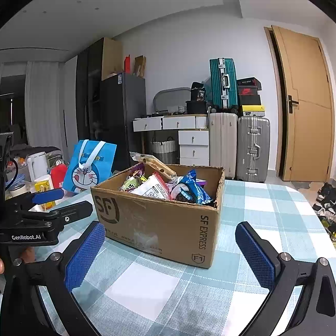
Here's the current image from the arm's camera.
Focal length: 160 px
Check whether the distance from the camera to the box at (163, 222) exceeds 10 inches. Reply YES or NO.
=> NO
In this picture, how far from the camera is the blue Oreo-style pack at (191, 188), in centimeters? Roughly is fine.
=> about 22 centimeters
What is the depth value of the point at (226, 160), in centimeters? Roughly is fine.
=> about 163 centimeters
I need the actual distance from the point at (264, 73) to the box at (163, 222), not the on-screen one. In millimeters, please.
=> about 2271 millimeters
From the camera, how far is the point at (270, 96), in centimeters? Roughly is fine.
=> about 160 centimeters
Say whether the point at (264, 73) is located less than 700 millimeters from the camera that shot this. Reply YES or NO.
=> NO
